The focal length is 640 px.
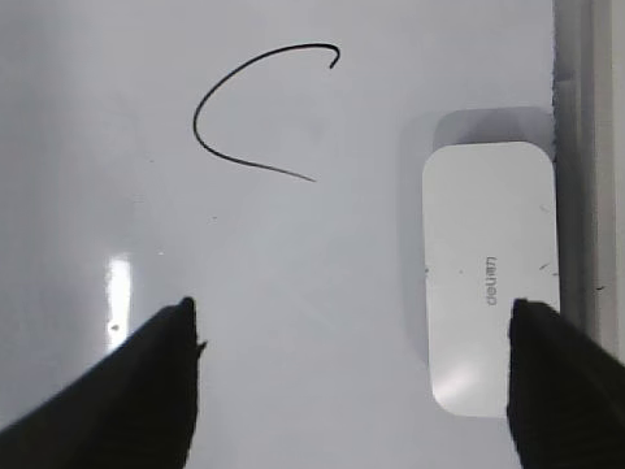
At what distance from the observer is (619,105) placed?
0.982 ft

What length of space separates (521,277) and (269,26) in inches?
7.27

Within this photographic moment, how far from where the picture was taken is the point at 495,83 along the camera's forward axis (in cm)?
31.2

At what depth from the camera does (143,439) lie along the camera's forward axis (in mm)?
98

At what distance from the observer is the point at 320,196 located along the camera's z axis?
0.340m

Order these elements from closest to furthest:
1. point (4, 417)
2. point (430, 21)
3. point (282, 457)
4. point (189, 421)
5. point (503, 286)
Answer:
point (189, 421) → point (503, 286) → point (430, 21) → point (282, 457) → point (4, 417)

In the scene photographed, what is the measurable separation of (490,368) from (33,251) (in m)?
0.269

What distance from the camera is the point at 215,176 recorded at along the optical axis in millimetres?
356

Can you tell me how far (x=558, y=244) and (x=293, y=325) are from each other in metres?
0.145

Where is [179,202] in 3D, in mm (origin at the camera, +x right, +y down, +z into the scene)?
(-74, -18, 363)

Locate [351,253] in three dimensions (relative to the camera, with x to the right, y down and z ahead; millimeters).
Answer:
(21, 10, 338)

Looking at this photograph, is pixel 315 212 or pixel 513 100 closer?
pixel 513 100

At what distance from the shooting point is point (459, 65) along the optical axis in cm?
31.6

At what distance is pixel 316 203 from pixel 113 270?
12.7cm

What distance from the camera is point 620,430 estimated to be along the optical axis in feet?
0.253

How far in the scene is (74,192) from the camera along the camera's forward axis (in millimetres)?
380

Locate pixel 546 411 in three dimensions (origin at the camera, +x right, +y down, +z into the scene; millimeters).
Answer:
(37, 28, 101)

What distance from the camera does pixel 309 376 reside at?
35.0 cm

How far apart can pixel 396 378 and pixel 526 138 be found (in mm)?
141

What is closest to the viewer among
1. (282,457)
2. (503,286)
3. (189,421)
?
(189,421)

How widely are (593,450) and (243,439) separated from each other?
0.985 feet

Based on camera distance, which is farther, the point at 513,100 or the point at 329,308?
the point at 329,308

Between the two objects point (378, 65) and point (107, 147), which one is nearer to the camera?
point (378, 65)
